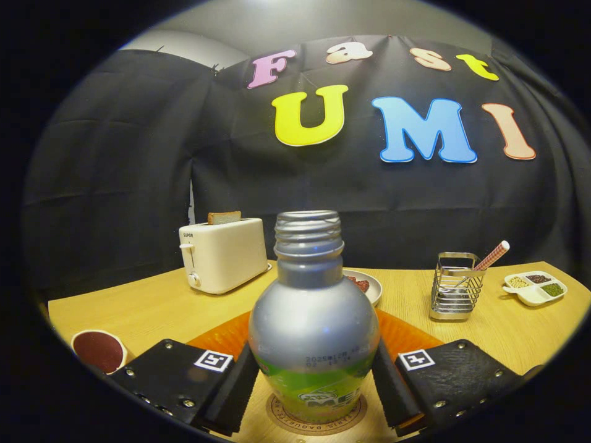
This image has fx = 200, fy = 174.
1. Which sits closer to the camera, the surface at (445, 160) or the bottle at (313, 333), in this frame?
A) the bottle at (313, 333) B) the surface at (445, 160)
A
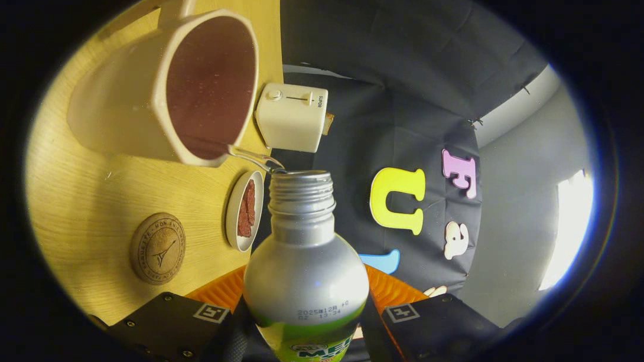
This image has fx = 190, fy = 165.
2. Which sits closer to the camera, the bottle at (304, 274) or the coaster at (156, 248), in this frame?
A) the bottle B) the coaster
A
